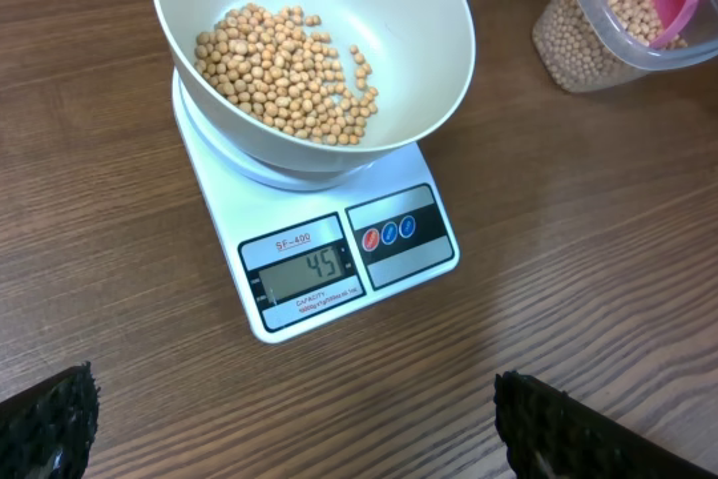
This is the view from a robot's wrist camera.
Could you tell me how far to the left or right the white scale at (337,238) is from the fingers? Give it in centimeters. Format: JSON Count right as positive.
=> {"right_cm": 1.9}
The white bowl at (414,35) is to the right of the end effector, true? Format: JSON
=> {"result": true}
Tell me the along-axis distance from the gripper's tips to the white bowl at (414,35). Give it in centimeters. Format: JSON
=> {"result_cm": 22.2}
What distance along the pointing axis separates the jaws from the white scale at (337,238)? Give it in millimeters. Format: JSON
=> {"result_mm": 170}
